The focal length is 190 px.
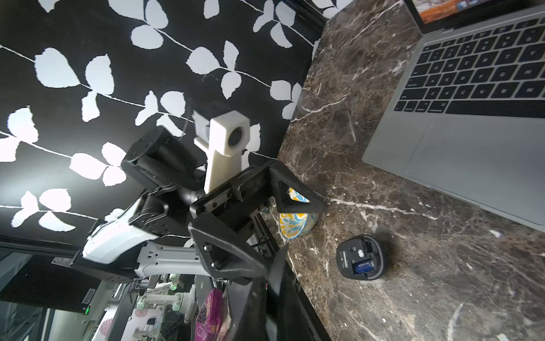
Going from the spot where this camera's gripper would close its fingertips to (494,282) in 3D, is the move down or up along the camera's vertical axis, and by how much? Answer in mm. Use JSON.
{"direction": "down", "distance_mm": 47}

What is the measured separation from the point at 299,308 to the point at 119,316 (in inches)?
40.62

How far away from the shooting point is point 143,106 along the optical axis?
61.2 cm

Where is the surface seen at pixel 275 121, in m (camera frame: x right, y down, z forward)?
(0.022, -0.198, 0.752)

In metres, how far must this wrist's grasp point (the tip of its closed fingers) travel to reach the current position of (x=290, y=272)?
0.421

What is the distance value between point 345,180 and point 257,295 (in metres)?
0.360

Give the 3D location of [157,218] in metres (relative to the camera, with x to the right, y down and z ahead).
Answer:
(-0.152, 0.055, 0.257)

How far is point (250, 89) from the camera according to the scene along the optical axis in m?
0.699

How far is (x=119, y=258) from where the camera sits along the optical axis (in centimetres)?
39.9

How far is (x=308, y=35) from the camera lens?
2.335ft

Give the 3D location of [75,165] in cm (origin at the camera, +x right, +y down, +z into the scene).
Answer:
(-60.3, -3.0, 59.1)

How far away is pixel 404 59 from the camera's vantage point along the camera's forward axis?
35.1 centimetres

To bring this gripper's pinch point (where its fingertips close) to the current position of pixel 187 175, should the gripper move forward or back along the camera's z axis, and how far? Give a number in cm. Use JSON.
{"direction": "forward", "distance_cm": 14.0}

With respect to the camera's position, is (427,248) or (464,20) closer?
(427,248)

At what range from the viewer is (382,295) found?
276mm

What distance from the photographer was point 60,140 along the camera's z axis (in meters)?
0.567

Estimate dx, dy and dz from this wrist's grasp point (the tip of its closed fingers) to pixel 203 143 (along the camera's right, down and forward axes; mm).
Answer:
(-62, -78, 80)

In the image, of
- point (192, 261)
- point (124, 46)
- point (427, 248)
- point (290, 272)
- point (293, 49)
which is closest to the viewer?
point (427, 248)

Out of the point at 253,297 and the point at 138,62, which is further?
the point at 138,62

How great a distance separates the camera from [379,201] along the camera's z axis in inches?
12.56

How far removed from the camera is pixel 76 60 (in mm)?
539

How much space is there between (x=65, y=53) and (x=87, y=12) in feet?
0.401

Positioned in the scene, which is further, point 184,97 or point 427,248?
point 184,97

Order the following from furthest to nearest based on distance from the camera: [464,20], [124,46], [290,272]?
1. [124,46]
2. [290,272]
3. [464,20]

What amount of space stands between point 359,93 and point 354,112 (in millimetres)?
43

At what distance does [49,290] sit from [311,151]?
3.286 feet

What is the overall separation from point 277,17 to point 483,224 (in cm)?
76.0
